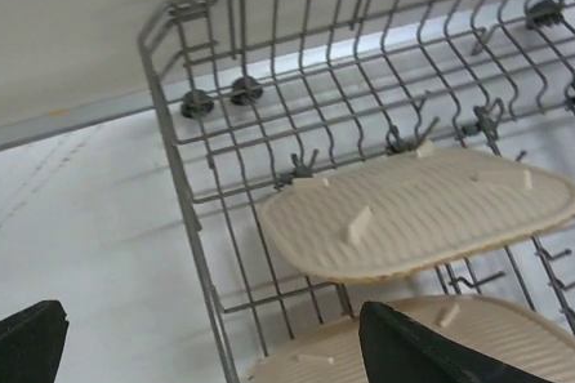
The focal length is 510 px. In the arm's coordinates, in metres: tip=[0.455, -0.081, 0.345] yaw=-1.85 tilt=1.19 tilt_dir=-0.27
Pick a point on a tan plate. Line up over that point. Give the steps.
Tan plate: pixel (393, 217)
Spot straight below the gripper: (237, 368)
Error right in the picture ≈ 0.101 m
Error up in the picture ≈ 0.089 m
Picture right, in the arm's axes = (cos(yaw), sin(yaw)) = (cos(-1.85), sin(-1.85)) = (-0.276, -0.961)
Picture up, in the arm's axes = (-sin(yaw), cos(yaw)) = (0.961, -0.276)
Move = error right × picture right + error up × picture up = 0.101 × (-0.276, -0.961) + 0.089 × (0.961, -0.276) = (0.058, -0.122) m
Target = tip + move = (0.455, -0.081) + (0.058, -0.122) = (0.513, -0.203) m
Distance to move = √(0.058² + (-0.122)²) = 0.135 m
Lined up to begin with (within 0.02 m)? 0.135 ≥ 0.02, so no
